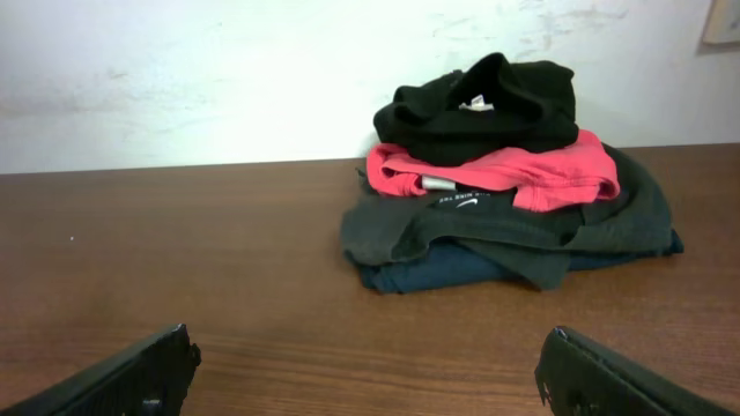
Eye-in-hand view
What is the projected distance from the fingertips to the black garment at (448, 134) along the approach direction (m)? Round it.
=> 0.27 m
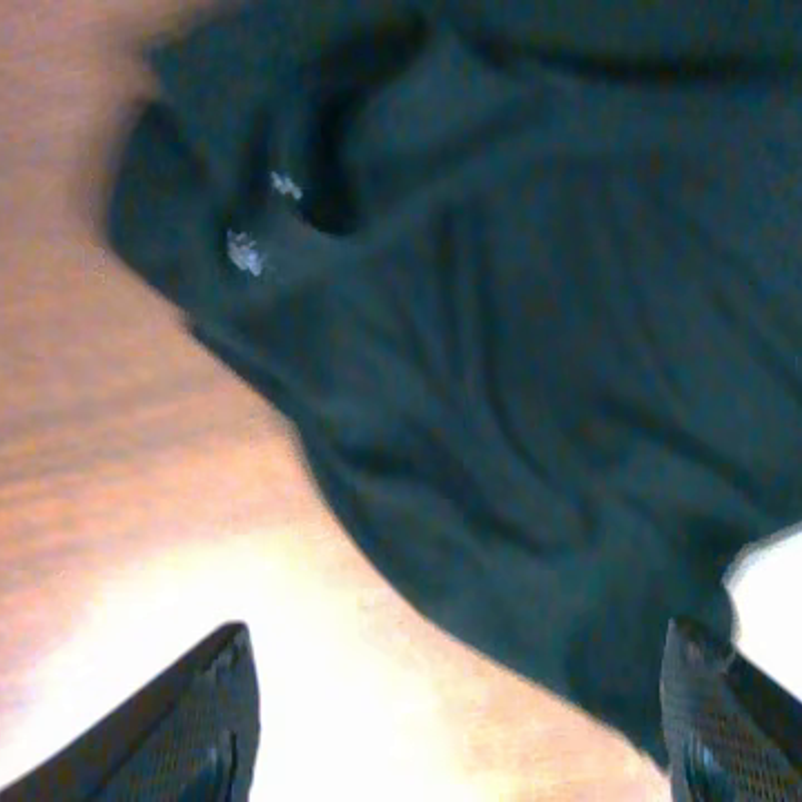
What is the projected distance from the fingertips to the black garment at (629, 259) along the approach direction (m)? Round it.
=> 0.29 m
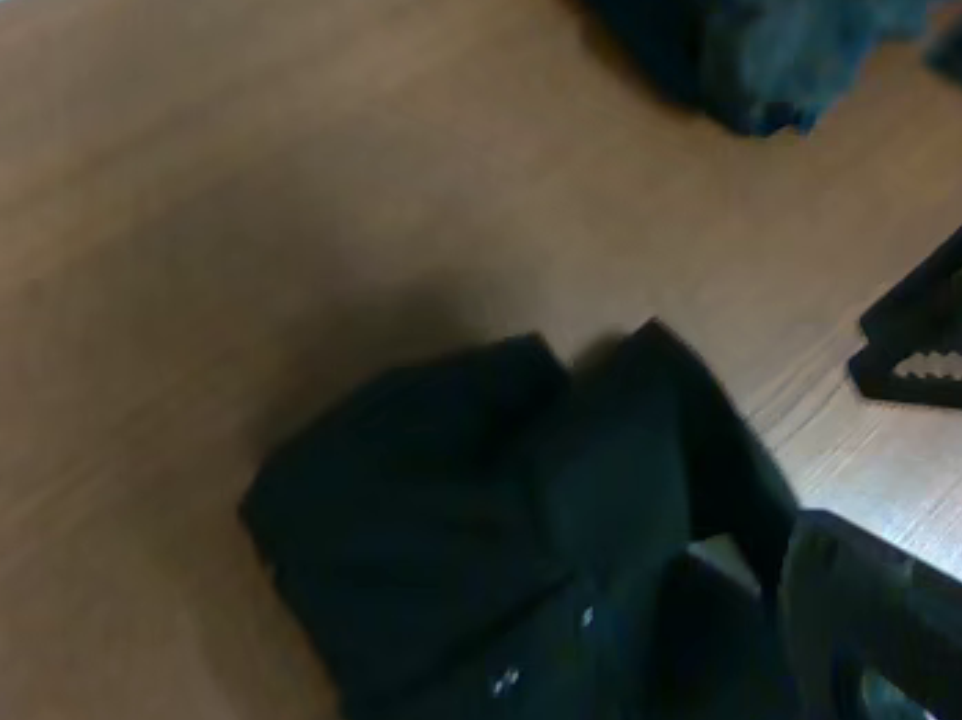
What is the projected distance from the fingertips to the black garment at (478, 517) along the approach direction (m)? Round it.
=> 0.18 m
